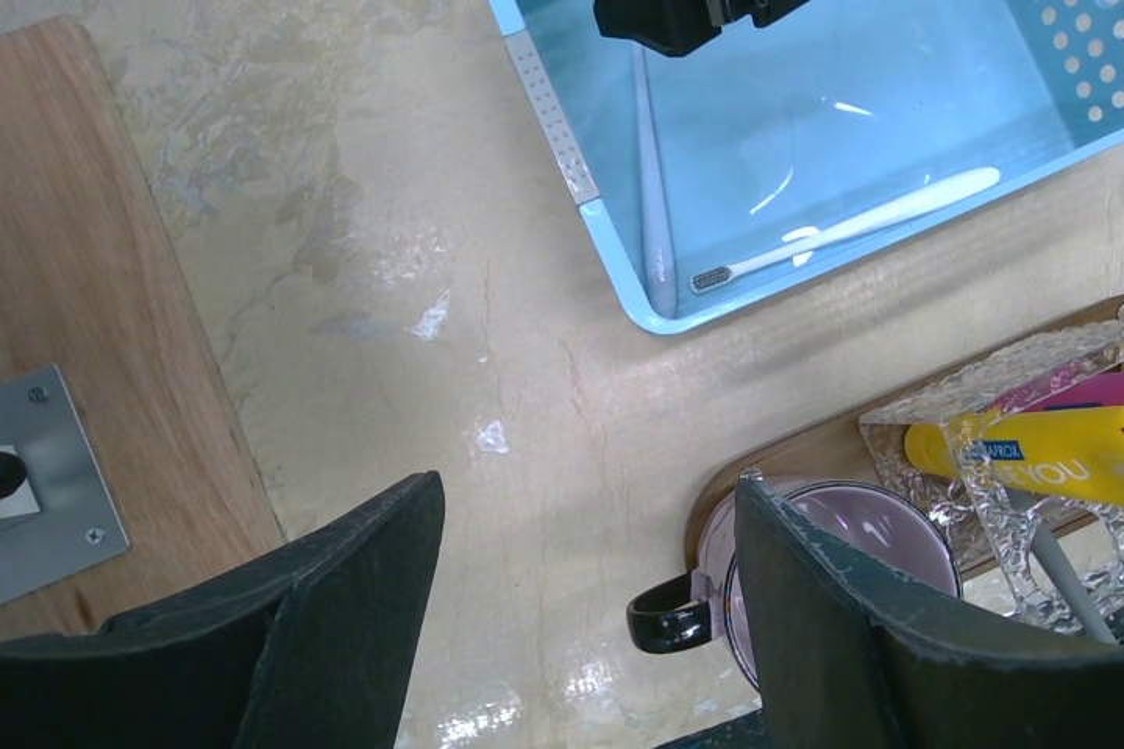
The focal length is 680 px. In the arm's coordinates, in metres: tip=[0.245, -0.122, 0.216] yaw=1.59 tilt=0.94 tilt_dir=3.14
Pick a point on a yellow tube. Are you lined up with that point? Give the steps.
Yellow tube: at (1106, 456)
Going straight down, the gripper lands at: (591, 463)
Error right in the picture ≈ 0.162 m
Error up in the picture ≈ 0.007 m
Picture right, in the arm's axes = (cos(yaw), sin(yaw)) = (cos(1.59), sin(1.59)) = (-0.019, 1.000)
Picture up, in the arm's axes = (-sin(yaw), cos(yaw)) = (-1.000, -0.019)
Move = error right × picture right + error up × picture up = 0.162 × (-0.019, 1.000) + 0.007 × (-1.000, -0.019) = (-0.010, 0.162) m
New position = tip + move = (0.245, -0.122) + (-0.010, 0.162) = (0.235, 0.040) m
Length of the move = √((-0.010)² + 0.162²) = 0.162 m
Lined up (within 0.02 m)? 0.162 ≥ 0.02, so no
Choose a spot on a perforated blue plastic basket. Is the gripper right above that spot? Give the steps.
Perforated blue plastic basket: at (843, 105)
Going straight down, the gripper lands at: (591, 463)
Error right in the picture ≈ 0.139 m
Error up in the picture ≈ 0.199 m
Picture right, in the arm's axes = (cos(yaw), sin(yaw)) = (cos(1.59), sin(1.59)) = (-0.019, 1.000)
Picture up, in the arm's axes = (-sin(yaw), cos(yaw)) = (-1.000, -0.019)
Move = error right × picture right + error up × picture up = 0.139 × (-0.019, 1.000) + 0.199 × (-1.000, -0.019) = (-0.202, 0.135) m
New position = tip + move = (0.245, -0.122) + (-0.202, 0.135) = (0.043, 0.013) m
Length of the move = √((-0.202)² + 0.135²) = 0.243 m
Lined up (within 0.02 m)? 0.243 ≥ 0.02, so no
